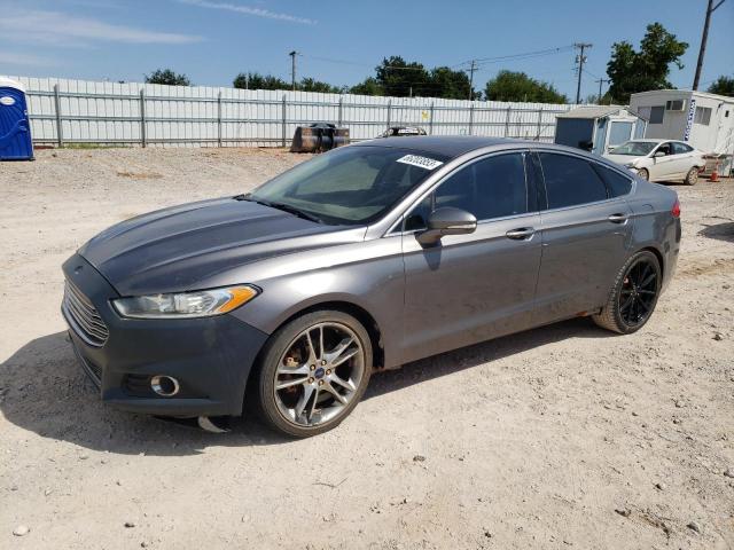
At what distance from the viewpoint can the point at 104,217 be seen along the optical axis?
10008mm

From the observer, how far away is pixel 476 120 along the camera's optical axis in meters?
32.6

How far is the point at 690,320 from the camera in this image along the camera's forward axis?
5676 mm

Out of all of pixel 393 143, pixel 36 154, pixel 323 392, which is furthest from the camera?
pixel 36 154

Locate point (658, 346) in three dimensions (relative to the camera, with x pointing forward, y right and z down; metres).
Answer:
(5.01, 2.40, 0.59)

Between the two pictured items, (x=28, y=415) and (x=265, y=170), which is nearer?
(x=28, y=415)

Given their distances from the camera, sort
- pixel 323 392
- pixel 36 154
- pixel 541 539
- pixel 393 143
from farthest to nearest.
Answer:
pixel 36 154 > pixel 393 143 > pixel 323 392 > pixel 541 539

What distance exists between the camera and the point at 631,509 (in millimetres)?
2922

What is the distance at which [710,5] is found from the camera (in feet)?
95.3

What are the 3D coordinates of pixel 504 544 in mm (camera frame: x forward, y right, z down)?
(2652, 598, 1178)

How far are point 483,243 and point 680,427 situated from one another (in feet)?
5.41

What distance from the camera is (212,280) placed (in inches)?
120

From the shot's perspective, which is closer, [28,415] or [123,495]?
[123,495]

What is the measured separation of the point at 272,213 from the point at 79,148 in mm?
19323

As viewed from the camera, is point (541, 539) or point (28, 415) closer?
point (541, 539)

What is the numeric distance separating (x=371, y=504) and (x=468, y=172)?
2.19 meters

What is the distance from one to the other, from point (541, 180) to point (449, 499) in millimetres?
2465

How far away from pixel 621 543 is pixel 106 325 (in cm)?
262

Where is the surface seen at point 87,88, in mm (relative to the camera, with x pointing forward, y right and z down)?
(21203, -9734, -6496)

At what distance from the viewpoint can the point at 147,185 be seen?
14.5m

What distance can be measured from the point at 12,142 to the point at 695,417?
1664 cm

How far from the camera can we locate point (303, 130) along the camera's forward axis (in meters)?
23.8

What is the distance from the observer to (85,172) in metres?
15.2
